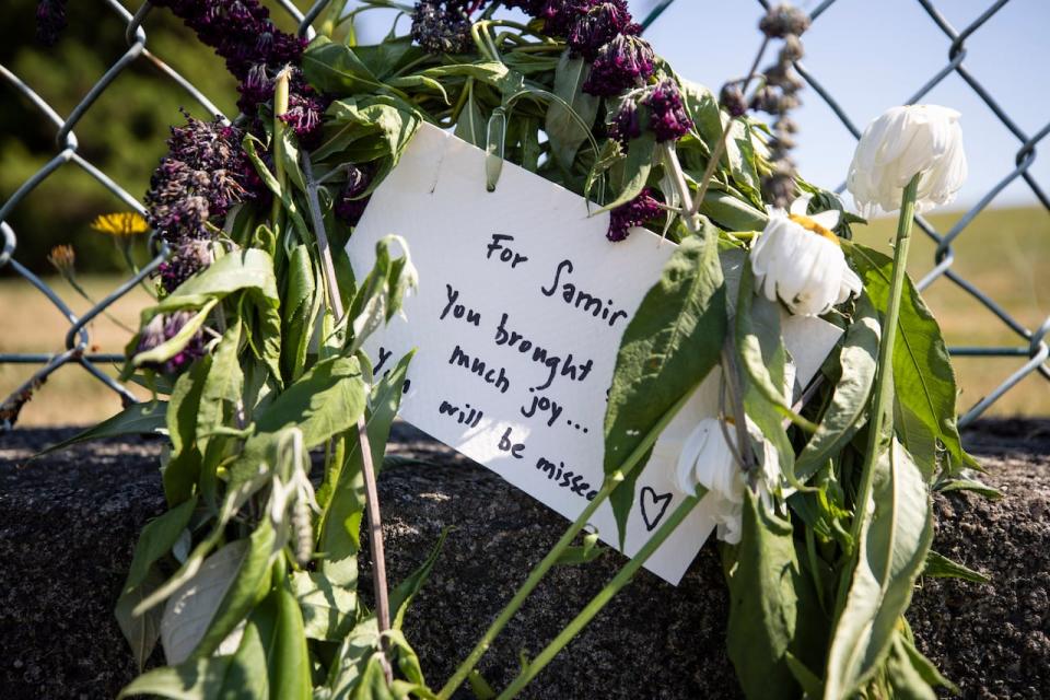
The handwritten note @ 532,335 is approximately 5 inches in width.
The longest side of the handwritten note @ 532,335 is approximately 8 inches.
The actual distance between the handwritten note @ 532,335 and the long green leaf @ 665,354 is close to 3 inches.
From the lens, the green stem @ 886,362 is about 19 inches away.
The direct distance between the white flower @ 724,473 and the green stem @ 886,362 works out to 3 inches.
